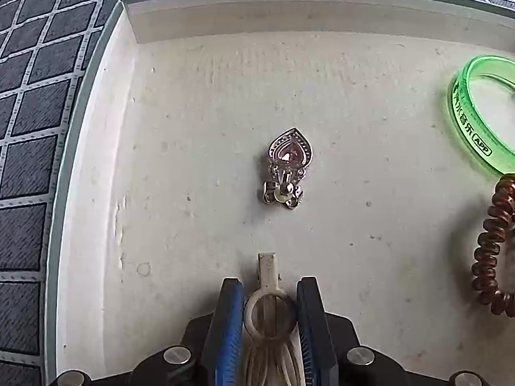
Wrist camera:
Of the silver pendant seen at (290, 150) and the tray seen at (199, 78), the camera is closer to the silver pendant.
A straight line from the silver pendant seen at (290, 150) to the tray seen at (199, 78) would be 7 centimetres long.
